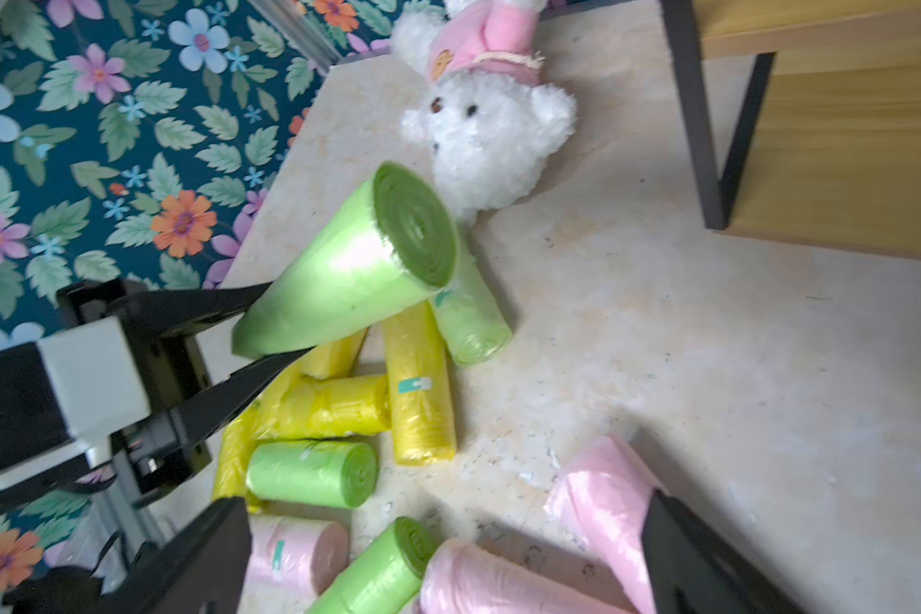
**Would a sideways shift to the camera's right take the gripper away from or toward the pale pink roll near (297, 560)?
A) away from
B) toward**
A)

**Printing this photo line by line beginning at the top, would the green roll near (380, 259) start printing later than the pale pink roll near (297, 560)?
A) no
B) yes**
A)

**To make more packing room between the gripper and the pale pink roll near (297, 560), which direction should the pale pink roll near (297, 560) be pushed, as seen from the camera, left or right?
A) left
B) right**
A)

